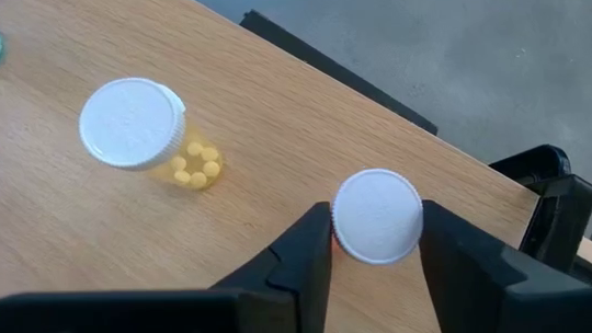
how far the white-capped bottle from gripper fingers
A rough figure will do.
14 mm
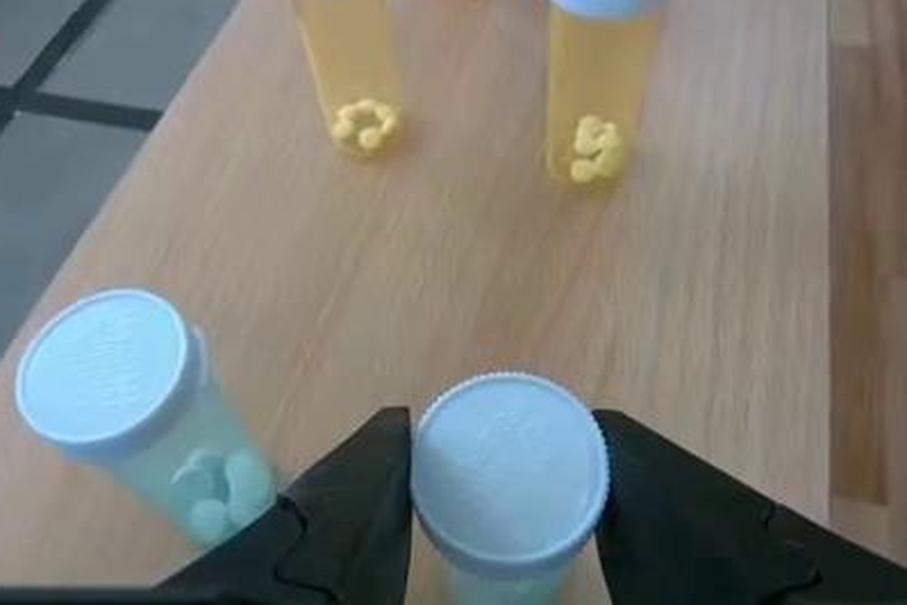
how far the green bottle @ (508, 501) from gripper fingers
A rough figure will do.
18 mm
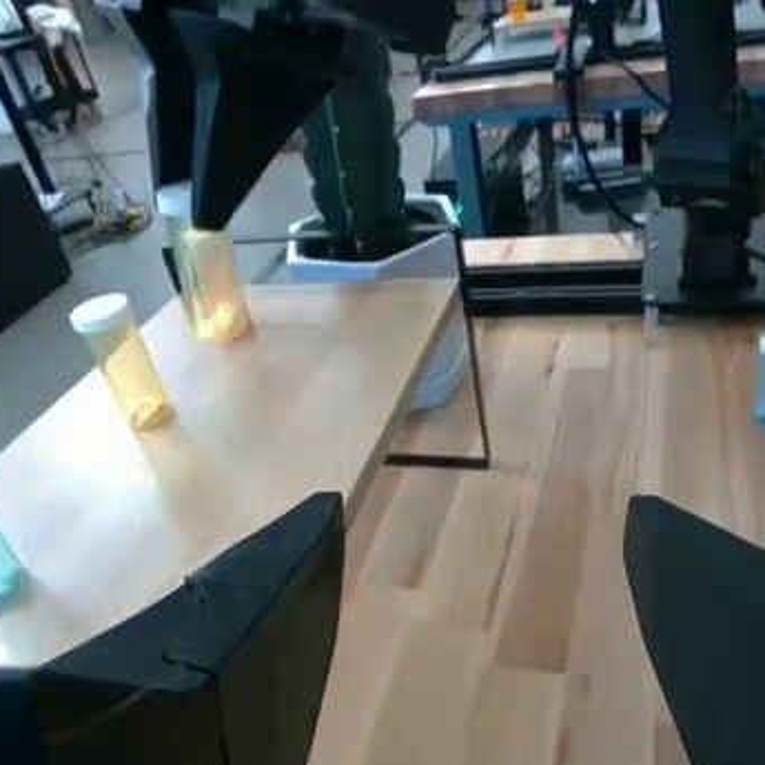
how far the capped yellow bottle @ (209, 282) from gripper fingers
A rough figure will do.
325 mm
